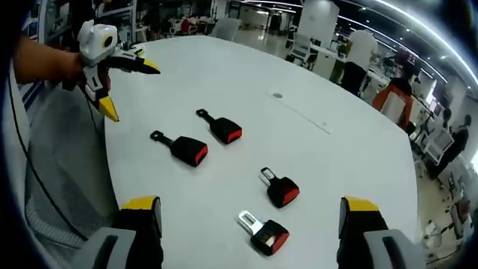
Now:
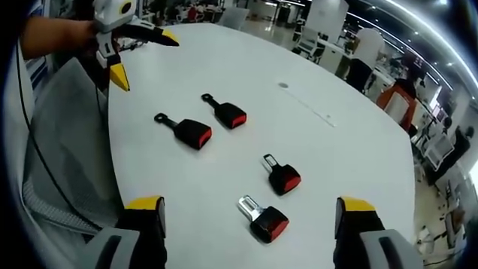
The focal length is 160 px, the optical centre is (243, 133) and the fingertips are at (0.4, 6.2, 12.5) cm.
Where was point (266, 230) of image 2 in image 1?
[266, 243]
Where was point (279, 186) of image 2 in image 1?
[278, 199]
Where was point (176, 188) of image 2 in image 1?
[175, 205]
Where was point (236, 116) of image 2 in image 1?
[231, 131]
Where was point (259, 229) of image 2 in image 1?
[260, 243]
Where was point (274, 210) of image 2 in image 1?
[274, 223]
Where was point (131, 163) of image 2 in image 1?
[129, 180]
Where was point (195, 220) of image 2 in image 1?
[195, 236]
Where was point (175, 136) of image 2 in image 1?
[171, 153]
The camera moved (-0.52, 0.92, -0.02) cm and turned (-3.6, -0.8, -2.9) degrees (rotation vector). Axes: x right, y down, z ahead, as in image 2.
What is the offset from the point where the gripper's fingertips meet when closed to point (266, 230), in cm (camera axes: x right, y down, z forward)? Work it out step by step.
Same point in image 1: (266, 243)
Lens distortion: too large to triangulate
Estimated depth ≈ 20.5 cm
Right of the camera ≈ 3.5 cm
Down from the camera ≈ 14.5 cm
Offset = (right, down, depth) − fingertips = (3.5, 14.5, 20.5) − (0.4, 6.2, 12.5) = (3.1, 8.3, 8.0) cm
Between the fingers? no
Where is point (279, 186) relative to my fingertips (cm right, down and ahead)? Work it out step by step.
Same point in image 1: (278, 199)
Lens distortion: small
Corrected for the turn = (278, 199) rotated by (3.6, 0.8, 2.9) degrees = (276, 189)
Disparity in x = 276 − 279 = -3 px, too small to triangulate
Estimated depth ≈ 26.9 cm
Right of the camera ≈ 6.6 cm
Down from the camera ≈ 9.5 cm
Offset = (right, down, depth) − fingertips = (6.6, 9.5, 26.9) − (0.4, 6.2, 12.5) = (6.2, 3.3, 14.4) cm
Between the fingers? no
